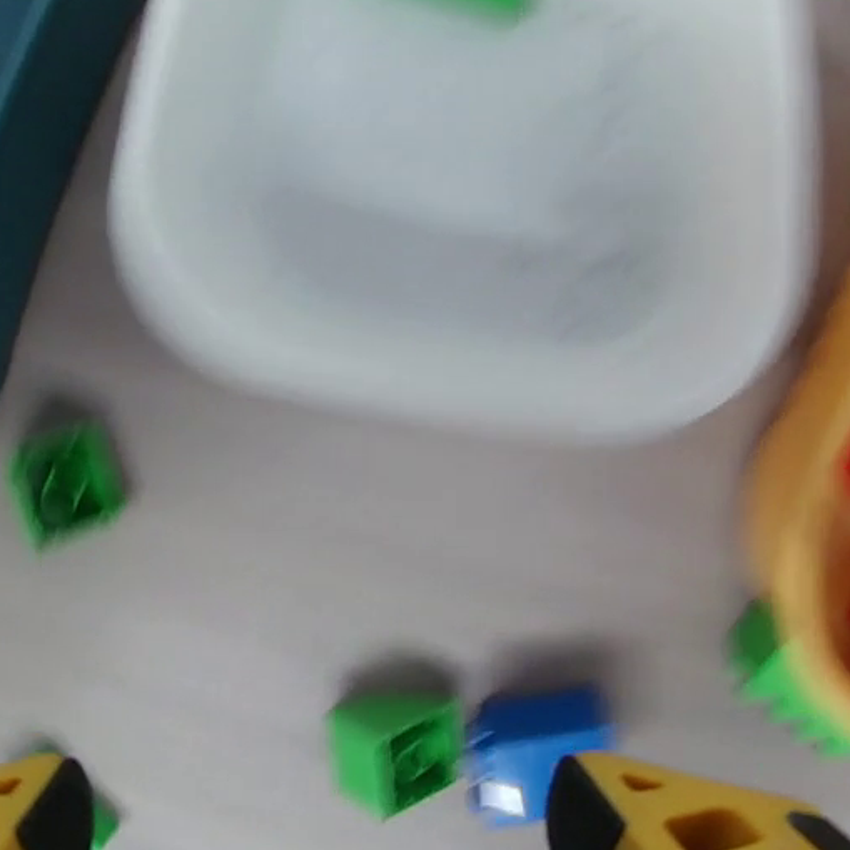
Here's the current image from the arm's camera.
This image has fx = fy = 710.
Q: Moving a pointer leftward across the image, is the blue brick near (x=536, y=750) reached after the green brick near (x=394, y=750)?
1) no
2) yes
A: 1
Q: Suppose someone exchanges the positions of the green brick near (x=394, y=750) and the blue brick near (x=536, y=750); where would the blue brick near (x=536, y=750) sit relative to the green brick near (x=394, y=750) in the photo, left or right?
1) left
2) right
A: 1
